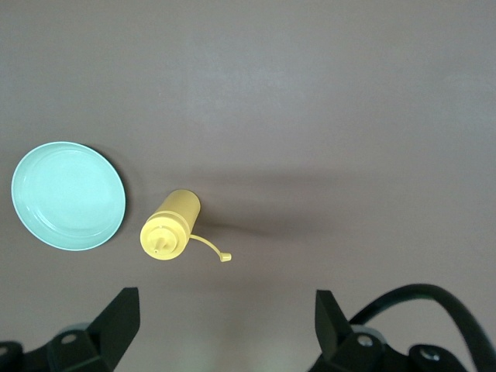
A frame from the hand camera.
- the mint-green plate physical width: 19.9 cm
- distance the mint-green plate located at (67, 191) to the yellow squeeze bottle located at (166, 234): 27.7 cm
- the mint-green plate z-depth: 54.4 cm
